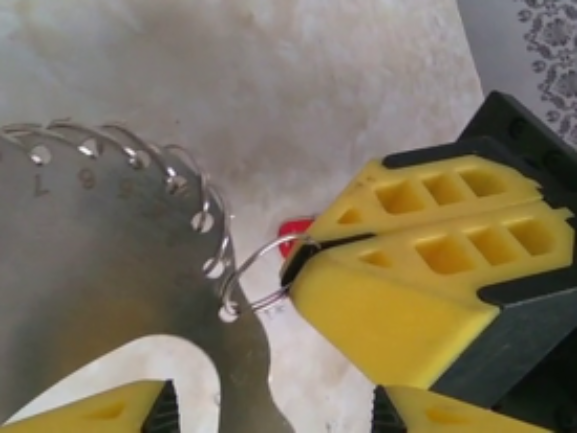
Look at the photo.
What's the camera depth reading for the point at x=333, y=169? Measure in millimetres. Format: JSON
{"answer_mm": 357}
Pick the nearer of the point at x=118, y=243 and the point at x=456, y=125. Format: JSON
{"answer": "point at x=118, y=243"}
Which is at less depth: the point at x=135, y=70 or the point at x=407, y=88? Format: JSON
{"answer": "point at x=135, y=70"}
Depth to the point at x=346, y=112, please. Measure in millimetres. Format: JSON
{"answer_mm": 384}
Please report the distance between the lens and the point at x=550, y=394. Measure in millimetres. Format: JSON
{"answer_mm": 162}
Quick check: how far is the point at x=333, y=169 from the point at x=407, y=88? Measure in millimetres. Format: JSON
{"answer_mm": 151}
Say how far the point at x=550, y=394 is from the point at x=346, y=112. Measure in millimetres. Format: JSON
{"answer_mm": 253}
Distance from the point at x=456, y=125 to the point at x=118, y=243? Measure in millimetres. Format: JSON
{"answer_mm": 479}
